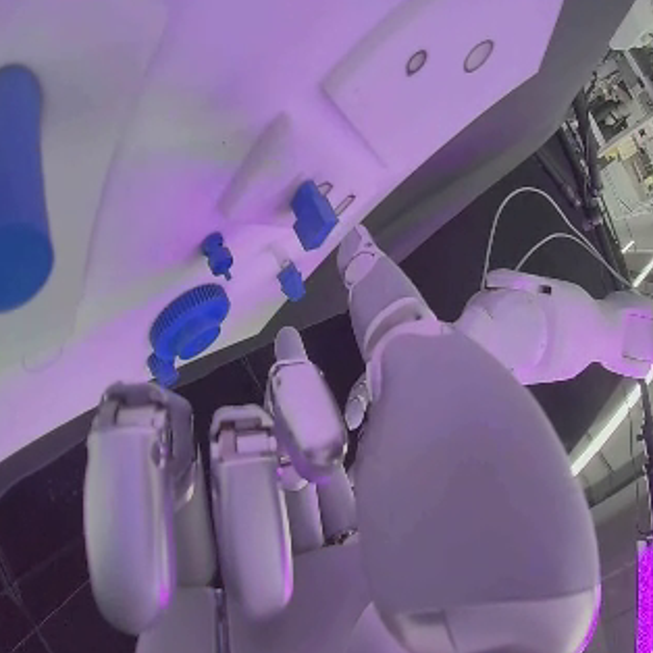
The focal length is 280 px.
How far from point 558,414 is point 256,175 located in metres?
1.366

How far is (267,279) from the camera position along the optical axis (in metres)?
0.254

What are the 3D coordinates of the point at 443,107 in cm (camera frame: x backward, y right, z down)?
(-15.9, 7.3, -12.2)

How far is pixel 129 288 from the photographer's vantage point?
12.9cm

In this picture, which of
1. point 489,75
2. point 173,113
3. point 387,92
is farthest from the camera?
point 489,75

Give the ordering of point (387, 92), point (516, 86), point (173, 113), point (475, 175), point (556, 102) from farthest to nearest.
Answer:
point (475, 175) > point (556, 102) > point (516, 86) > point (387, 92) > point (173, 113)

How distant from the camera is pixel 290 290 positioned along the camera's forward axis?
252mm

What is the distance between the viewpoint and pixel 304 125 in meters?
0.121

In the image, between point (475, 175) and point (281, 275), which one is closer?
point (281, 275)

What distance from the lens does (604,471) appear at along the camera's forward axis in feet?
6.271

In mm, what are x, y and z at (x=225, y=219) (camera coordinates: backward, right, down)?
(-146, -55, -47)

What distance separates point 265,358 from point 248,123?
0.904 m

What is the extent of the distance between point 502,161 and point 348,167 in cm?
39.1

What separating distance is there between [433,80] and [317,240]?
0.098 metres

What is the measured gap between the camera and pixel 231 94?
0.291 feet

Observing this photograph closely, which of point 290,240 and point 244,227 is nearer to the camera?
point 244,227

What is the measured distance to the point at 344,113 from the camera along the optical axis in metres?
0.121

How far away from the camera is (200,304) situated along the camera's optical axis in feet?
0.578

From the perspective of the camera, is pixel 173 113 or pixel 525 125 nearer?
pixel 173 113

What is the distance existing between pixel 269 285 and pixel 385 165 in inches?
5.48

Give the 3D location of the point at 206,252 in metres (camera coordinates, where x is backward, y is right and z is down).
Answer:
(-0.150, -0.067, -0.034)

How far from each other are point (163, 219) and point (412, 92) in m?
0.134

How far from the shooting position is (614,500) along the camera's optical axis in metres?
1.574
